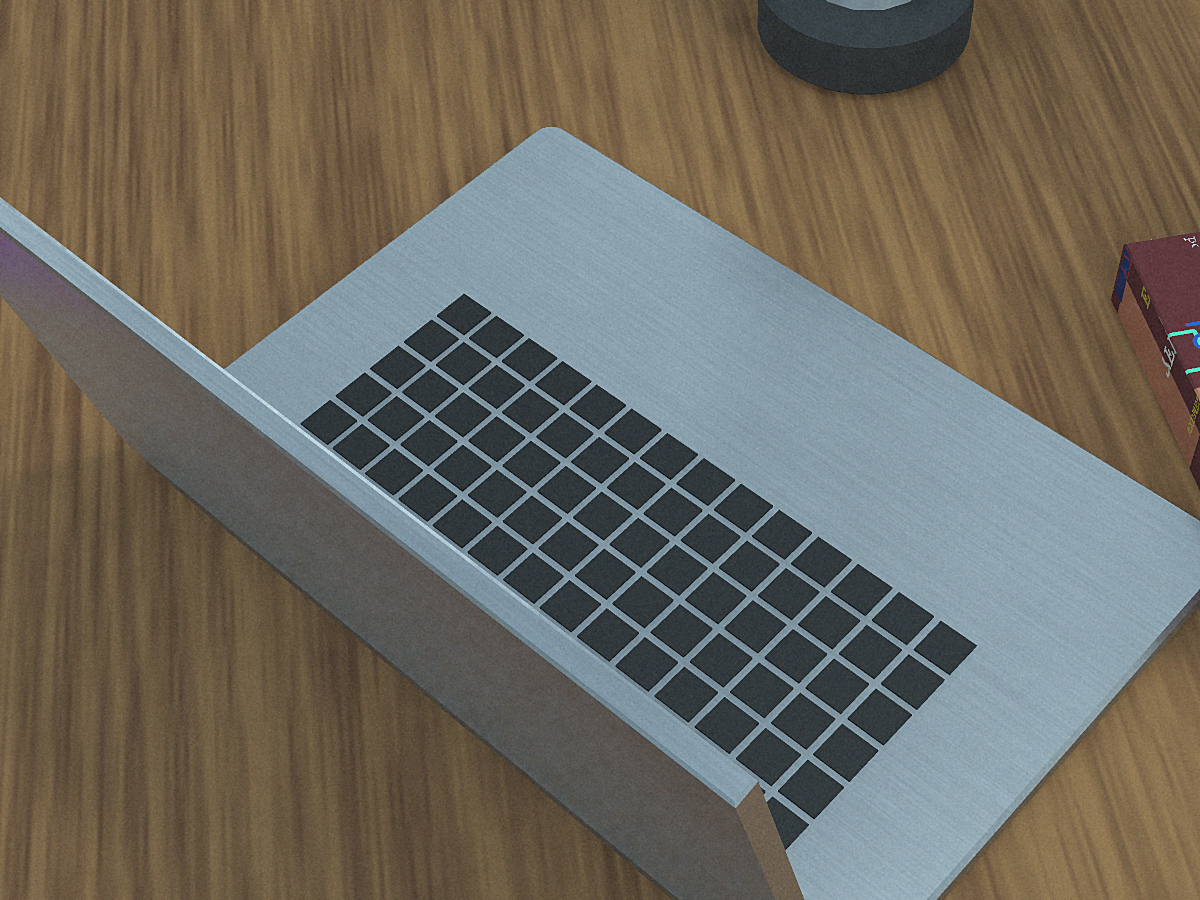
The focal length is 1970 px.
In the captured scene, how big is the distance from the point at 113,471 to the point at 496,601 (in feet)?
1.186

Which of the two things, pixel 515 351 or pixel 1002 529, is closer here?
pixel 1002 529

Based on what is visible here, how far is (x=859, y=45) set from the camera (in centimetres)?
88.1

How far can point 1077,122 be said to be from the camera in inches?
35.04

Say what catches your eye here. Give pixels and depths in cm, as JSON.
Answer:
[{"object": "laptop", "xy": [661, 526], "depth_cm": 74.7}]

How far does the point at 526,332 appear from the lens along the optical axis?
812 millimetres

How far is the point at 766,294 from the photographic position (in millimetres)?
818

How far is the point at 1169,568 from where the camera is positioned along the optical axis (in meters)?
0.726

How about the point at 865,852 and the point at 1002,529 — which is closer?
the point at 865,852

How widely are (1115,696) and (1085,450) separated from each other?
0.108 m

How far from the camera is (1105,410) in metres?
0.788

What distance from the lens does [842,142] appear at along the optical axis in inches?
35.01

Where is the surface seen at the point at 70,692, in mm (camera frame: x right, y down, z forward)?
(-196, 90, 729)

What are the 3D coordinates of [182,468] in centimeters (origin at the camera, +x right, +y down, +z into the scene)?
(-15.1, 0.7, 71.2)

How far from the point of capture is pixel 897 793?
674mm

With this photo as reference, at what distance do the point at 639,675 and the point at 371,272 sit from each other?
0.232 meters

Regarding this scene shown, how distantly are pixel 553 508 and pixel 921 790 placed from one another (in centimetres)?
17.8

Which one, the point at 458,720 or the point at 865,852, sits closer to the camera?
the point at 865,852
